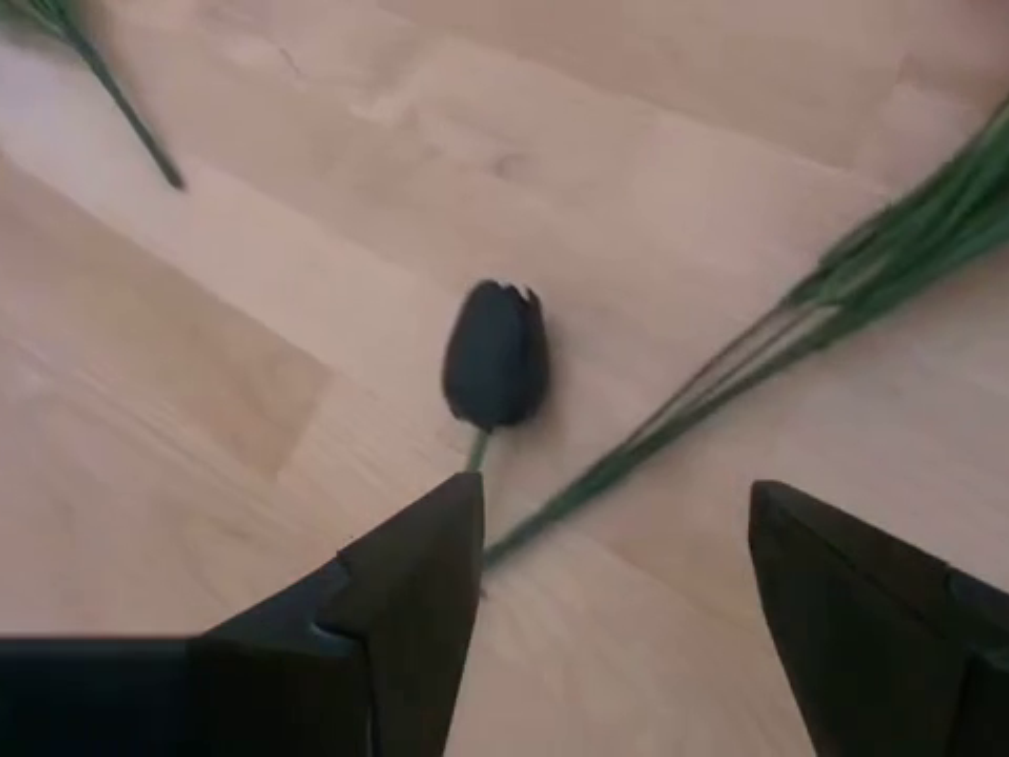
Please report the distance between the lens and the red stems. Roughly is fine. Tell me briefly.

Depth: 8 inches.

Is the breadth of the black bud smaller than 0.8 inches? Reply YES or NO.

NO

Estimate the camera's range to the black bud. Roughly is fine. Tell me briefly.

8 inches or so.

